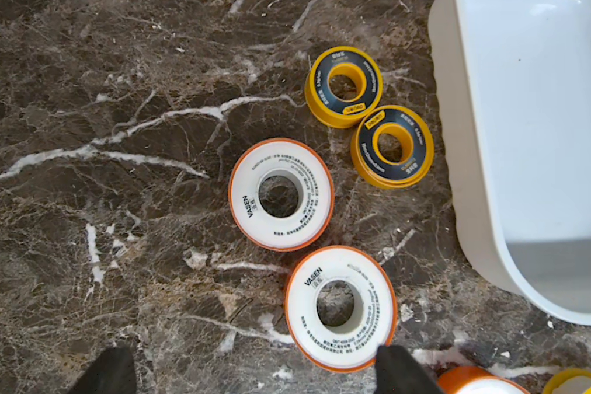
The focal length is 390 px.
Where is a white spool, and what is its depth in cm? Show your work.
Position in the image: (340, 348)
Opposite edges: (285, 308), (395, 308)
Apparent size = 395 - 285 = 110 px
True size ≈ 7.1 cm
Distance = focal length * true size / apparent size = 390 * 7.1 / 110 = 25.2 cm
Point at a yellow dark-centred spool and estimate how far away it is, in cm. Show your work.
Position in the image: (344, 61)
Opposite edges: (314, 114), (371, 57)
Apparent size = sqrt((371 - 314)^2 + (114 - 57)^2) = 81 px
True size ≈ 6.0 cm
Distance = focal length * true size / apparent size = 390 * 6.0 / 81 = 28.9 cm
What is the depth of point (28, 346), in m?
0.263
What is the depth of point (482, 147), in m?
0.233
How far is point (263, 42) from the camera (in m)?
0.316
